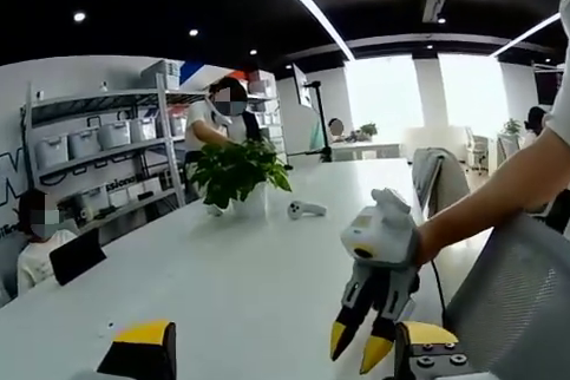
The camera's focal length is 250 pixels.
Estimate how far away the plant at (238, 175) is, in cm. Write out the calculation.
True size ≈ 20.9 cm
Edge pixels: (230, 144), (245, 199)
Apparent size = √((245 − 230)² + (199 − 144)²) = 57 px
Distance = focal length × true size / apparent size = 250 × 20.9 / 57 = 91.7 cm
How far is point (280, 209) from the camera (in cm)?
98.3
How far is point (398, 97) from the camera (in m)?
4.83
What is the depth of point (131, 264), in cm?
66.5
